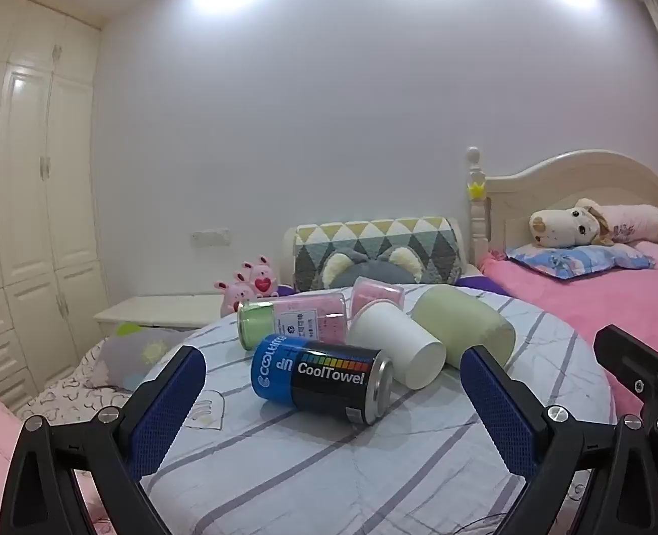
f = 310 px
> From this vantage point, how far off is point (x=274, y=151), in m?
Roughly 1.37 metres
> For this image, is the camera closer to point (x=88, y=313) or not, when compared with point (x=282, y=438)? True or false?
False
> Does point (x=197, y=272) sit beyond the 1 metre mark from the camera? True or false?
True
